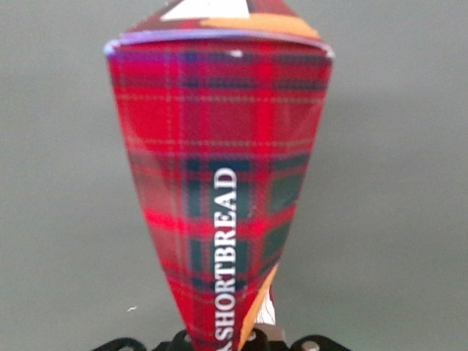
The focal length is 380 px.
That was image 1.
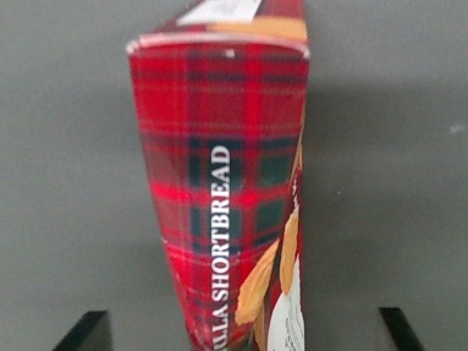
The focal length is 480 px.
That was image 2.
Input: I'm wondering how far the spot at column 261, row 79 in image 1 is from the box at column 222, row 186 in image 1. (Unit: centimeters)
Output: approximately 2.0 cm
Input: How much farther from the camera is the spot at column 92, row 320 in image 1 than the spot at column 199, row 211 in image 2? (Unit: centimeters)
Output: 27.2 cm
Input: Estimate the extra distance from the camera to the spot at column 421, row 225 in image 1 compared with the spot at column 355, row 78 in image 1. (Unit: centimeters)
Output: approximately 5.9 cm
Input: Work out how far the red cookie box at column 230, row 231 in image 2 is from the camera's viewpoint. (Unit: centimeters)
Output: approximately 13.2 cm
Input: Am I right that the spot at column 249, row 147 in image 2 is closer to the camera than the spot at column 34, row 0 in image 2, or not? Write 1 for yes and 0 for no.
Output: 1
